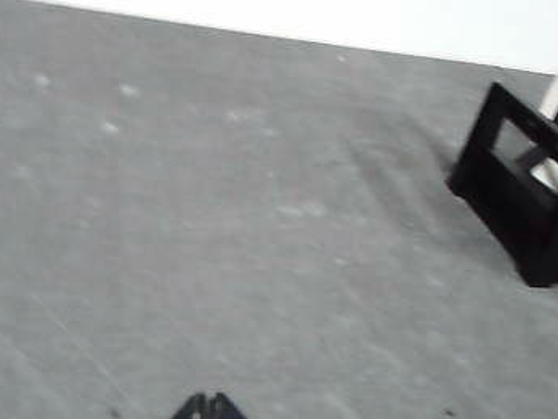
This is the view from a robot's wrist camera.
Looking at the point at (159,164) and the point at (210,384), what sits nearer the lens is the point at (210,384).
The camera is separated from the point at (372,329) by 36.6 cm.
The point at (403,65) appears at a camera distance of 78.0 cm.
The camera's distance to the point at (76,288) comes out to 33.5 cm.
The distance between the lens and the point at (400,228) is 46.6 cm.
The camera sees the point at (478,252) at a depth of 46.3 cm.
